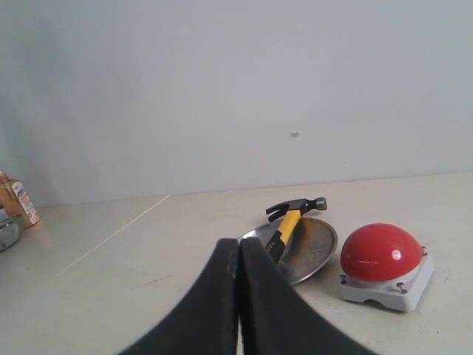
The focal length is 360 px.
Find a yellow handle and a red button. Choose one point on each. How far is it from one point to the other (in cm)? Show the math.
Yellow handle: at (293, 216), depth ≈ 64.0 cm
Red button: at (380, 251), depth ≈ 41.3 cm
Gap across the image ≈ 6.2 cm
Depth gap = 64.0 - 41.3 = 22.7 cm
Straight-line distance = √(gap across the image² + depth gap²) = √(6.2² + 22.7²) = 23.5 cm
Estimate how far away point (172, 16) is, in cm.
80.4
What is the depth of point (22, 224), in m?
1.241
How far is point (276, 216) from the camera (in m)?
0.702
